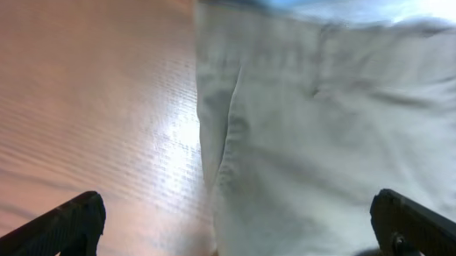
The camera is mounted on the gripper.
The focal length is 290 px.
The off-center distance of the cloth seen at 346,112 from the gripper centerline is 88 millimeters to the right.
Ignoring sideways offset, the cloth seen at 346,112 is ahead of the fingertips along the gripper's axis by 134 millimeters.
